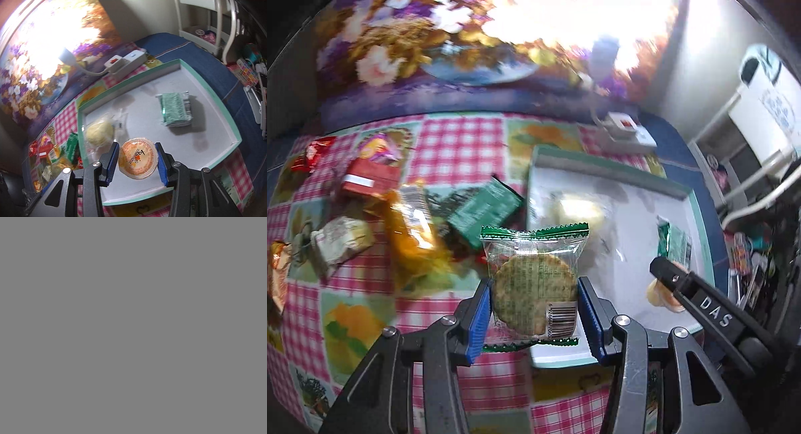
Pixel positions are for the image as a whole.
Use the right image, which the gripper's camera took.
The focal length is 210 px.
**What's the camera depth reading for the green packet seen at (483, 210) in m? Just the number.**
0.191

**Depth to the point at (557, 96), please. Report lengths in m. Just the number.**
0.270

**Given the red box seen at (367, 178) and the point at (517, 96), return the one closer to the camera.**
red box seen at (367, 178)

**Give me the range from the camera to the point at (676, 270). Report lengths in m. Just the number.**
0.124

**Estimate the camera's range to the orange bag seen at (414, 227). Report lengths in m. Just the number.**
0.152

**Hey, which is nearer the camera, the point at (598, 301) or the point at (672, 123)?**
point at (598, 301)

